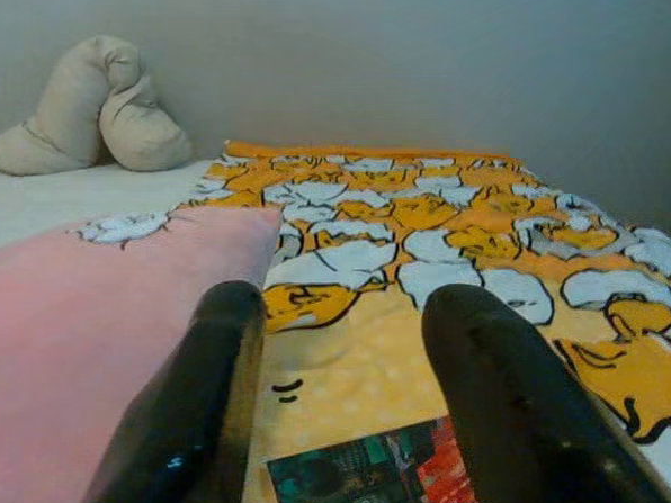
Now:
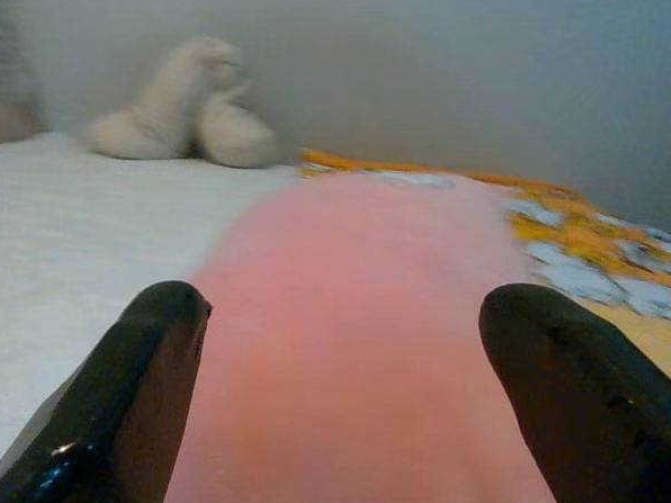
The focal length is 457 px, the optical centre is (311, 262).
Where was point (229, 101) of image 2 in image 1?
[128, 102]
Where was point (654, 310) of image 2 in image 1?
hidden
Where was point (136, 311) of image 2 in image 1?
on the gripper
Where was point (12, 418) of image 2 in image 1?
out of view
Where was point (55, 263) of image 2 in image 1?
out of view
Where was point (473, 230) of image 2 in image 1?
[91, 313]
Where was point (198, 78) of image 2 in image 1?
[90, 82]
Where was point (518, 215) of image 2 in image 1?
[425, 197]
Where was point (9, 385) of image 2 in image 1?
out of view
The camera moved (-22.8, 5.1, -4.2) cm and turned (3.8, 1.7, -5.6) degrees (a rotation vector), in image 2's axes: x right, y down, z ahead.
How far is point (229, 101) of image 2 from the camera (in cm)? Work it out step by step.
Same point in image 1: (128, 102)
Lens distortion: small
Without the rotation = (128, 102) rotated by (-3.8, -1.7, 5.6) degrees = (131, 116)
Shift in x = 131 - 229 = -98 px
Pixels from centre = 131 - 311 = -180 px
Depth = (focal length * move right - pixels from centre * move ahead) / shift = (457 * (-22.8) - (-180) * (-4.2)) / (-98) = (-10419.6 - 756) / (-98) = -11175.6 / (-98) = 114.0 cm
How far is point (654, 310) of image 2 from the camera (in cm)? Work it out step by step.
Same point in image 1: hidden, so can't triangulate
Estimated depth ~ 55.7 cm
